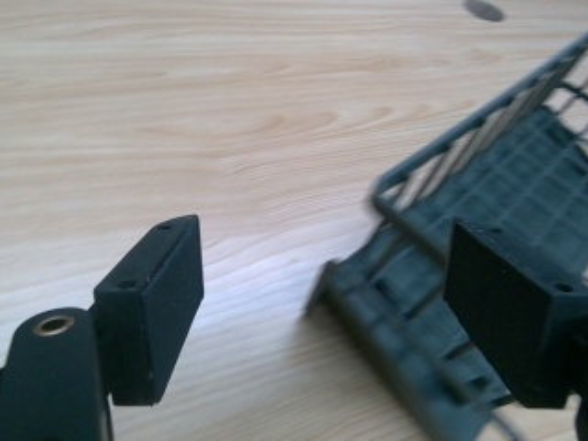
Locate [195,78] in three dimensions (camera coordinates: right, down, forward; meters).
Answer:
(-0.074, -0.108, 0.300)

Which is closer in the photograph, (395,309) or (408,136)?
(395,309)

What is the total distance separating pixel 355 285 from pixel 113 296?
0.412ft

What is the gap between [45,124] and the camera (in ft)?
0.812

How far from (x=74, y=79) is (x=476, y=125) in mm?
262

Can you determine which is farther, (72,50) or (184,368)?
(72,50)

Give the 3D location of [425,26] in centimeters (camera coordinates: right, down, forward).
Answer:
(13.5, -20.0, 41.2)

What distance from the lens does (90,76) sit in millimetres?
281

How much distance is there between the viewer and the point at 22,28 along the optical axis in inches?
11.71

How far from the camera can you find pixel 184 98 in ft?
0.932

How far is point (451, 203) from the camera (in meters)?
0.217

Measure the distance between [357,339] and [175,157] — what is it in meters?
0.155

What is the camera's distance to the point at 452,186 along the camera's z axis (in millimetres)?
223

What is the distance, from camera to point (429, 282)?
7.36 inches

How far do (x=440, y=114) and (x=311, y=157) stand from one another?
0.422ft

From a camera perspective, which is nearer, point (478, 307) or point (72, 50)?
point (478, 307)

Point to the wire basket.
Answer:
(541, 173)

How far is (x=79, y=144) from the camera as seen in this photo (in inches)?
9.60
